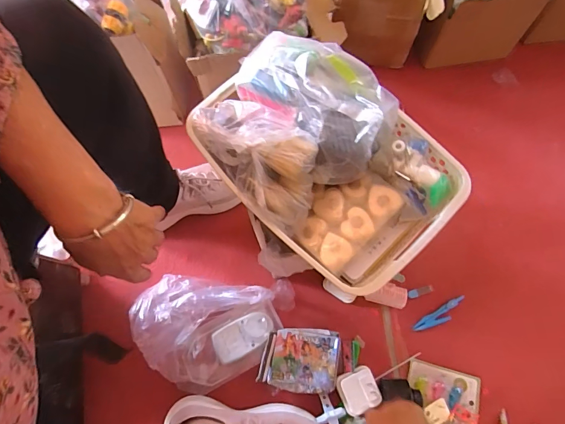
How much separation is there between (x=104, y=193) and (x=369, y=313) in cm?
51.3

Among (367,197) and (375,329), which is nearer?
(367,197)

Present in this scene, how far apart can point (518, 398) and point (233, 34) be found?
78.8 centimetres

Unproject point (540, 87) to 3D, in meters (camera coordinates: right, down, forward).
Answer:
(0.597, -0.287, 0.820)

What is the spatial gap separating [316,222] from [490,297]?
18.53 inches

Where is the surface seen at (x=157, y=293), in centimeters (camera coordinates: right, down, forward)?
(-21.4, 14.0, 60.8)

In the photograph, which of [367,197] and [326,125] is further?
[367,197]

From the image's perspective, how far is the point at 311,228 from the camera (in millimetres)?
403

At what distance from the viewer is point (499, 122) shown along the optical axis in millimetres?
791

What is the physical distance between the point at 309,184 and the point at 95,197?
0.20 metres

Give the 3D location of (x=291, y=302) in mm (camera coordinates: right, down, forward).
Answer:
(16, 167, 652)

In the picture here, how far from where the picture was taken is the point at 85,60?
398mm

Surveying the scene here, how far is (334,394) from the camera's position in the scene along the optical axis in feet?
1.92

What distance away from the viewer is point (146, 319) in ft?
1.88

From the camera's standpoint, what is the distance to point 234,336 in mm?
599

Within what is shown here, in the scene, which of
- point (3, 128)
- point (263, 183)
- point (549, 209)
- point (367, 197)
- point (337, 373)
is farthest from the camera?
point (549, 209)

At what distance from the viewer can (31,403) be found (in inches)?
8.90

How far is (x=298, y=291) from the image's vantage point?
25.79 inches

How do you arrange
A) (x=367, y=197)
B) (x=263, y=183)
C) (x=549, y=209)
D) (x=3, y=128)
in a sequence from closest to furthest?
(x=3, y=128), (x=263, y=183), (x=367, y=197), (x=549, y=209)

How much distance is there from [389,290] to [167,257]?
0.42 meters

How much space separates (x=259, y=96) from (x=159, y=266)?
419 mm

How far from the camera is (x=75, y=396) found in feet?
1.53

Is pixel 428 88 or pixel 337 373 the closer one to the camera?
pixel 337 373
